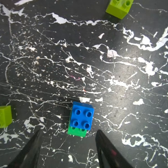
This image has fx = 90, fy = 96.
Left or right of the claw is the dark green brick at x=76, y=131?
Right
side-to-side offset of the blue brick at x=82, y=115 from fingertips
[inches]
Right 0.7 inches
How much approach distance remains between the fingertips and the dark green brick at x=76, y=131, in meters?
About 0.045 meters
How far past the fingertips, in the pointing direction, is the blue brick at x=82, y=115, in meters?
About 0.041 meters
